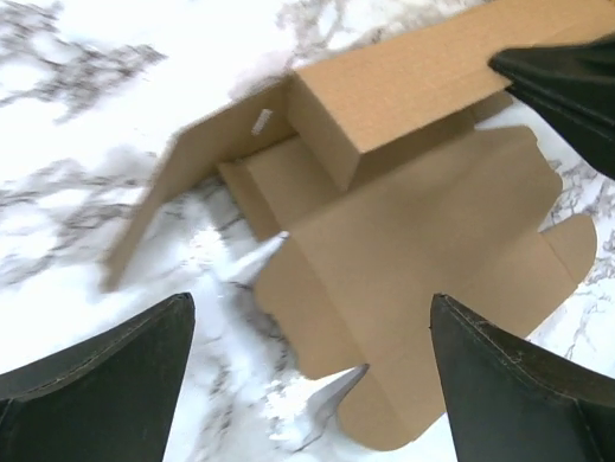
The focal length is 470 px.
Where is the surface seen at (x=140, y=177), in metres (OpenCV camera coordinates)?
(-0.088, -0.028, 0.250)

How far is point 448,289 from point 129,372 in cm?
24.3

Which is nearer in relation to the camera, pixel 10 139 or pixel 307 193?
pixel 10 139

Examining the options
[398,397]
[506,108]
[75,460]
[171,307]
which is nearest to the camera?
[75,460]

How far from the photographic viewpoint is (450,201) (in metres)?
0.322

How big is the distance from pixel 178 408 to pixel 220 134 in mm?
137

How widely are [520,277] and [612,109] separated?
0.547 ft

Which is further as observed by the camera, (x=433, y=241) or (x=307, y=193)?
(x=433, y=241)

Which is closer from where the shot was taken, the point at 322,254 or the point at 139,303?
the point at 139,303

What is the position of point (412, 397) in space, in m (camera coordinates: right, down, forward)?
(0.065, 0.102, 0.278)

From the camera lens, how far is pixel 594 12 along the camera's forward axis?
251 mm

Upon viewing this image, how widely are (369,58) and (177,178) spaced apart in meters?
0.104

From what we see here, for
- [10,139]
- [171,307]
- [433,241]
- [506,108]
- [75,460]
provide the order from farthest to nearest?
[506,108] → [433,241] → [10,139] → [171,307] → [75,460]

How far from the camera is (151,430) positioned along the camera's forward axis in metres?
0.116

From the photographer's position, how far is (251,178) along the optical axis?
27.2 cm

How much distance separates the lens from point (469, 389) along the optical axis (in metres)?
0.108

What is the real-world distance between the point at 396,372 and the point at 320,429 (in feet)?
0.189

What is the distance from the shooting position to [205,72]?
0.275 metres

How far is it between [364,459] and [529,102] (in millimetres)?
212

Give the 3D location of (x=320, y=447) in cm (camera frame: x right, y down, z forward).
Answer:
(0.7, 12.1, 25.5)

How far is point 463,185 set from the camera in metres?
0.329

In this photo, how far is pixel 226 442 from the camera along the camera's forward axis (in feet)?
0.780

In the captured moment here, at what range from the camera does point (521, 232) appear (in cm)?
34.0
